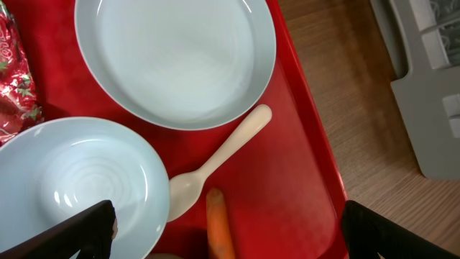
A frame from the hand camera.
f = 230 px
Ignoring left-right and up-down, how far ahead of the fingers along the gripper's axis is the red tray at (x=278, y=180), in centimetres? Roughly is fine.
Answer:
14 centimetres
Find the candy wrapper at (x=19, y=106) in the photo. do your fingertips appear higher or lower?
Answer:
lower
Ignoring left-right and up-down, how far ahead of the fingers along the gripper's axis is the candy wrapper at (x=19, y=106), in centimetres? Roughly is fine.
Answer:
10 centimetres
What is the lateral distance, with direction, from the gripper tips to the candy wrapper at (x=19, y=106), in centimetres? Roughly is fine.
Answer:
16 centimetres left
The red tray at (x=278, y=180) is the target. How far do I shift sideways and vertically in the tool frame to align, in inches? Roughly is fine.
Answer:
2 inches right, 4 inches down
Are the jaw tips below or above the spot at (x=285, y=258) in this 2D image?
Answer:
above
